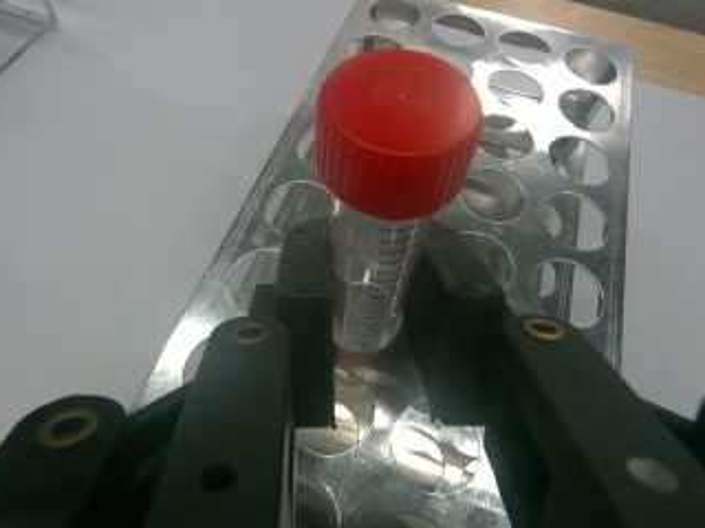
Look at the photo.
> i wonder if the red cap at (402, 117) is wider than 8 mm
Yes
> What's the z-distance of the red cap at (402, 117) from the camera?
0.056 m
